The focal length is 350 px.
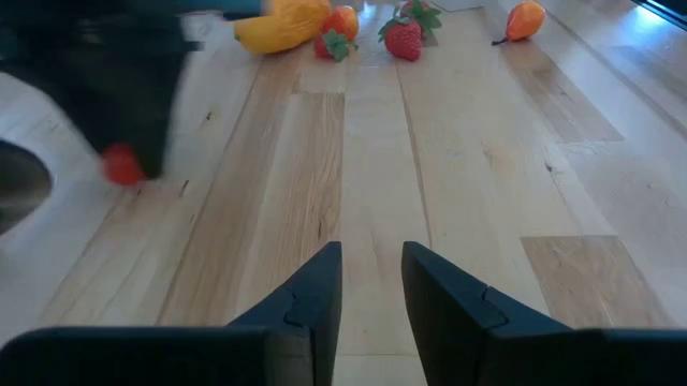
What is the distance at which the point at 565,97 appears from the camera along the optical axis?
9.93 inches

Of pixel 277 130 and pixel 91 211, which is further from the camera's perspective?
pixel 277 130

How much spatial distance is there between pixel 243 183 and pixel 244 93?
108 millimetres

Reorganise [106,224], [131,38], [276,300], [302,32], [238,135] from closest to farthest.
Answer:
[276,300] → [131,38] → [106,224] → [238,135] → [302,32]

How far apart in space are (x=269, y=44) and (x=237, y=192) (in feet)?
0.56

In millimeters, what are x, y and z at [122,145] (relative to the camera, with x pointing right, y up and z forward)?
(-119, 27, 184)

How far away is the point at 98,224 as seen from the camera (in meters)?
0.19

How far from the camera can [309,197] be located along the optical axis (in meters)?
0.19

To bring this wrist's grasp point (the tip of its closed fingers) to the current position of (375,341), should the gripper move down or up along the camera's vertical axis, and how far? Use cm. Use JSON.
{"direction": "down", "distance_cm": 3.8}

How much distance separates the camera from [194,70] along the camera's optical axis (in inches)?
12.45

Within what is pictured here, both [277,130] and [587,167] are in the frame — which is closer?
[587,167]

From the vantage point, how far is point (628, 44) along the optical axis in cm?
30.9

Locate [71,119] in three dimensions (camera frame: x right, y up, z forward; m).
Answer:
(-0.146, 0.041, 0.183)

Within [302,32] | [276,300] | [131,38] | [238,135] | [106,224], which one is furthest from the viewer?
[302,32]

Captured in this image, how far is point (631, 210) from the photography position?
175 millimetres

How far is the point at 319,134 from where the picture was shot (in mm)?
234

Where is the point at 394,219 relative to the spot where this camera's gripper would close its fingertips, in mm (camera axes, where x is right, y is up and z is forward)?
(15, 7, 69)

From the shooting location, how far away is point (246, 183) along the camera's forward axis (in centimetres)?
20.4

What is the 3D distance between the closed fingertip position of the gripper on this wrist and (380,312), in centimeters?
4.5

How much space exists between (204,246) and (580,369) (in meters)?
0.17

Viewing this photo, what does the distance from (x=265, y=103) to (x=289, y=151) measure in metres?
0.07

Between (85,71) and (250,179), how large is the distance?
0.303ft

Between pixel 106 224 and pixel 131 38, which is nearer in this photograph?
pixel 131 38

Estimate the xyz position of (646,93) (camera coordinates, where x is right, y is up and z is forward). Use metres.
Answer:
(0.219, 0.075, 0.250)

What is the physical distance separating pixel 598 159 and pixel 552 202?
0.05 metres

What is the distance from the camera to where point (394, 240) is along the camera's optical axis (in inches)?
6.67

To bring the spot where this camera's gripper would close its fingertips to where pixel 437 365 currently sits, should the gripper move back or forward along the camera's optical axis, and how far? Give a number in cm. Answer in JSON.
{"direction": "back", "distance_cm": 3.2}
